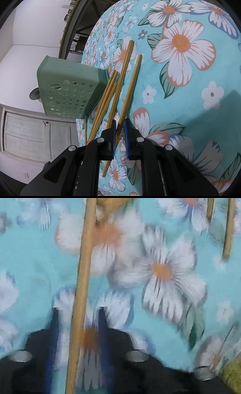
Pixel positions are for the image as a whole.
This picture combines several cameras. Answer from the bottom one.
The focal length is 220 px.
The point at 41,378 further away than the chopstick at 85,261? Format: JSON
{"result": false}
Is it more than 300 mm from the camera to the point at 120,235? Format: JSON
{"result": false}
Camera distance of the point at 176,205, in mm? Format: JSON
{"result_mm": 185}
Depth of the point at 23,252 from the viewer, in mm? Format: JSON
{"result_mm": 140}
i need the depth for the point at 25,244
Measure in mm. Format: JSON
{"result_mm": 142}
